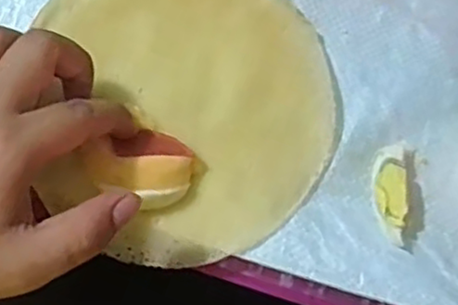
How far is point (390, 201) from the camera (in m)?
0.354
